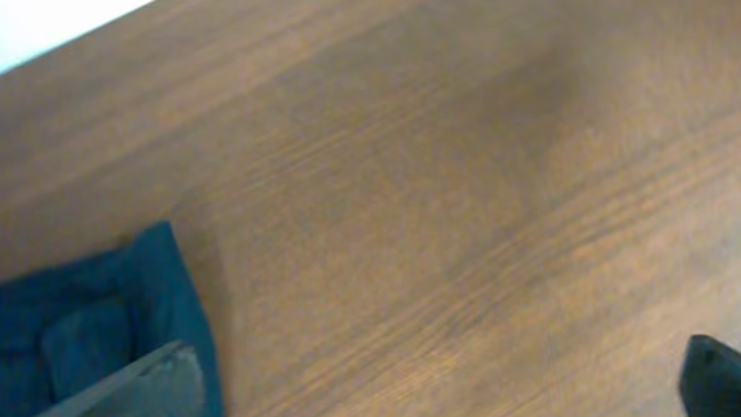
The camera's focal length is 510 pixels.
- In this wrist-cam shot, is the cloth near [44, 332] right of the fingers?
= nope
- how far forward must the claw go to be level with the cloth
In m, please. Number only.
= 0.186
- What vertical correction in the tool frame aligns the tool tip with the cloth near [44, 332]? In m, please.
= 0.163 down
